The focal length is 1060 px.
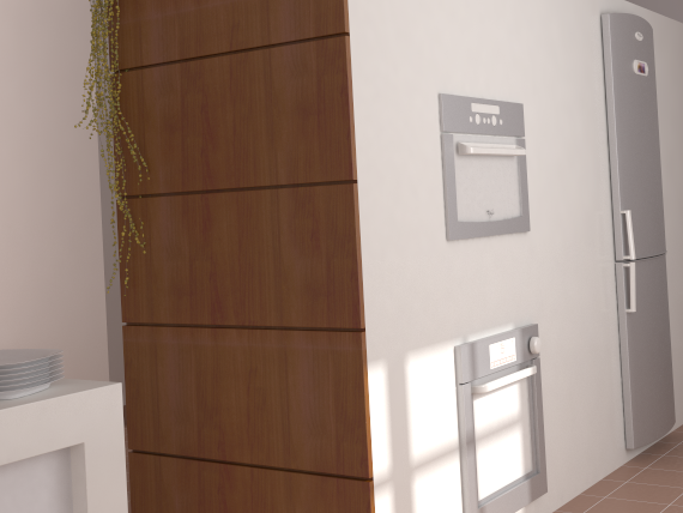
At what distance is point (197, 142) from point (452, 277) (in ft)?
2.92

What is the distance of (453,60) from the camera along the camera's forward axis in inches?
132

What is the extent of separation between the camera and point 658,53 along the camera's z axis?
5.16m

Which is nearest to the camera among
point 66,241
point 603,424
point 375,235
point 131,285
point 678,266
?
point 375,235

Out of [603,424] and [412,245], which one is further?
[603,424]

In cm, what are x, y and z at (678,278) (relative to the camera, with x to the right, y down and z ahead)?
(166, 11, 531)

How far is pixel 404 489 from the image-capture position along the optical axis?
3.04 metres

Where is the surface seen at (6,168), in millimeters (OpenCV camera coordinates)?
(-1989, -522, 6224)

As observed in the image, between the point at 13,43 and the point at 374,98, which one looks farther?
the point at 13,43

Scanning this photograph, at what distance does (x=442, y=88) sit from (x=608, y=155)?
4.83 feet

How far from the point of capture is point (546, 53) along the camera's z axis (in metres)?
4.00

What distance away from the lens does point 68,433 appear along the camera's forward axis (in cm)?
205

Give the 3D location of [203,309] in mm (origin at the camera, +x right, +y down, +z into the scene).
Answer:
(-414, 158, 3178)

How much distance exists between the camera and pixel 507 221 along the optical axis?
11.9 feet

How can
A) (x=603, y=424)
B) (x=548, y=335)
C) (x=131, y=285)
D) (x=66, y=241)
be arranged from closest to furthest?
1. (x=131, y=285)
2. (x=548, y=335)
3. (x=603, y=424)
4. (x=66, y=241)

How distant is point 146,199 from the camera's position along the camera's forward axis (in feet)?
10.8

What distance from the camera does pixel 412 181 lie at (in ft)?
10.3

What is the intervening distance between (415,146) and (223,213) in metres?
0.60

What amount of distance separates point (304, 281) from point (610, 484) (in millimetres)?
1906

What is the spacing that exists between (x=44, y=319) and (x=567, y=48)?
3.45 metres

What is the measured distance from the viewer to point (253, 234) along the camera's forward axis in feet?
10.0

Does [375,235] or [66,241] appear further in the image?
[66,241]

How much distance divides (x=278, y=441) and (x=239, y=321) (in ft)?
1.18
